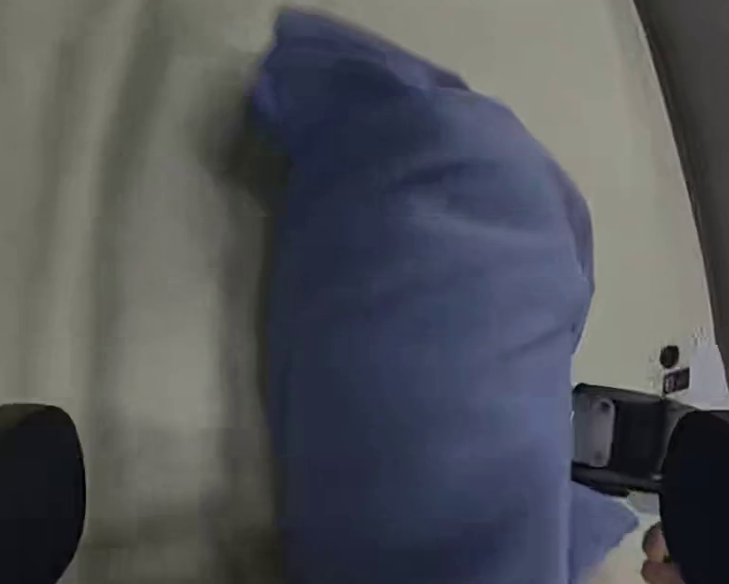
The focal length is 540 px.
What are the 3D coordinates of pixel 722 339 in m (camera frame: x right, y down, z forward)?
(0.592, 0.111, 0.775)

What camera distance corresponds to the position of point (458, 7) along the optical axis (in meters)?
0.289

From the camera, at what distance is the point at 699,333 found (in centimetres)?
67.2

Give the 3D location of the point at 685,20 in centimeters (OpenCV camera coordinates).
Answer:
(67.0, -52.4, 86.8)

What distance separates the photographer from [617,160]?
19.46 inches

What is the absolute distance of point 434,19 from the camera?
0.264 metres

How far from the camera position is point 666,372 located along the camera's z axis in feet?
1.686

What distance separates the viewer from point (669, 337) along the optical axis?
1.769 ft

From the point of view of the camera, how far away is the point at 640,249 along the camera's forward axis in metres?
0.495

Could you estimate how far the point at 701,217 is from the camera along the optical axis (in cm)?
82.4

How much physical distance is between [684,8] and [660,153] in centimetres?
47.2

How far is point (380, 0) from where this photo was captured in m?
0.229

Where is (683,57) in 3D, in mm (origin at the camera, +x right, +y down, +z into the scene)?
(645, -435, 870)
